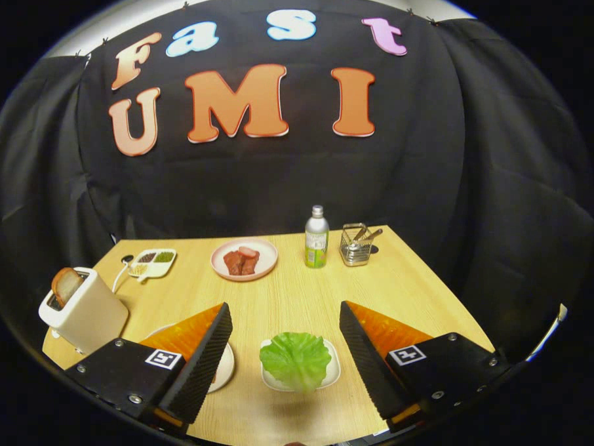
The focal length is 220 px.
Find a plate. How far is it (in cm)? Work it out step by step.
Location: (254, 243)
Endpoints: (210, 259), (277, 259)
Apparent span = 277 - 210 = 67 px
Physical span ≈ 21.7 cm
Depth = focal length * physical span / apparent span = 220 * 21.7 / 67 = 71.3 cm
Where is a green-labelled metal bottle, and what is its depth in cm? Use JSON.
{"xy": [315, 225], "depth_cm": 54.6}
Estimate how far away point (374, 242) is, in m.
0.751
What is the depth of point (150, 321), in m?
0.398
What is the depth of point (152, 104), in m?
0.615
